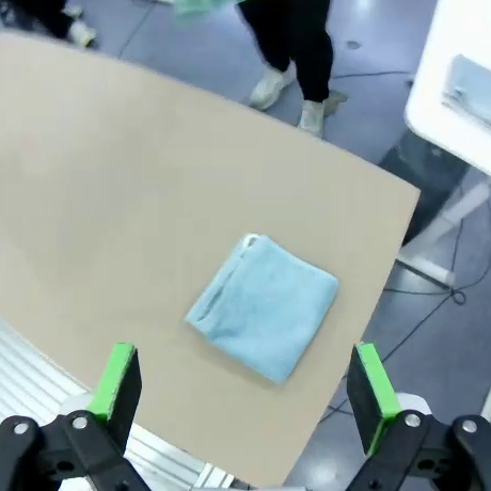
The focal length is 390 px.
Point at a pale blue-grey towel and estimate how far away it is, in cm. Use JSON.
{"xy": [265, 307], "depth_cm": 59.1}
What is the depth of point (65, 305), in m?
0.618
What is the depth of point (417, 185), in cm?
123.0
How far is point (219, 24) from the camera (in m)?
1.982
